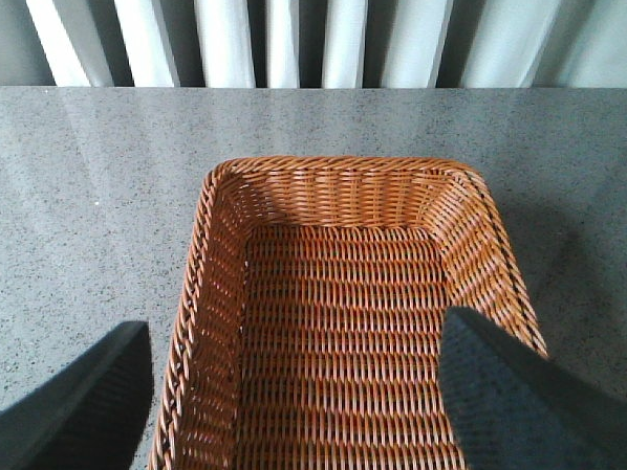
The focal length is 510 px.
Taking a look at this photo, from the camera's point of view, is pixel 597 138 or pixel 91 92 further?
pixel 91 92

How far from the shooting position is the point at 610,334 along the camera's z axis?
0.419 meters

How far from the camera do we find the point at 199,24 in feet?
1.960

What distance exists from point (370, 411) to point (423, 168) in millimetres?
211

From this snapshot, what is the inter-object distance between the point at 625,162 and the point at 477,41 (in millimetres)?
221

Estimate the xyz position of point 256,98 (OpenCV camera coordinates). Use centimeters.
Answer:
(-7.1, -16.9, 63.1)

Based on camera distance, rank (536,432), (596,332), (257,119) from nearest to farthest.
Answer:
(536,432)
(596,332)
(257,119)

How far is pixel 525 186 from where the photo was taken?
1.745ft

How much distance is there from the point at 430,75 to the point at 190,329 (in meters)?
0.452

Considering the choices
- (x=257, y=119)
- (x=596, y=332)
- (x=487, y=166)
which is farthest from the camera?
(x=257, y=119)

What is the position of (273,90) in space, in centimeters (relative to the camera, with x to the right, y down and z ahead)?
(-5.1, -18.3, 64.4)

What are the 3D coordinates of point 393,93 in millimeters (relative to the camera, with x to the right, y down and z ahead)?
(101, -178, 641)

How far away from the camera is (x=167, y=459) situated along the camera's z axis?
294 mm

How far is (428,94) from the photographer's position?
638 mm

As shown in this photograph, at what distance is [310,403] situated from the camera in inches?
14.62

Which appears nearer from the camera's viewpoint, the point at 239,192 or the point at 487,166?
the point at 239,192

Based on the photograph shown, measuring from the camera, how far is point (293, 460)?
34.6cm

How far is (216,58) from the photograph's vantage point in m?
0.619

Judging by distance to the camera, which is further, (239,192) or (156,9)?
(156,9)

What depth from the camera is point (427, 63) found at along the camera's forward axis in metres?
0.624

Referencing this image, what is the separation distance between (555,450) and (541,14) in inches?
24.25

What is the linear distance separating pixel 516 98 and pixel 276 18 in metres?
0.308

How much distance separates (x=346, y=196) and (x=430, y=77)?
0.862 feet
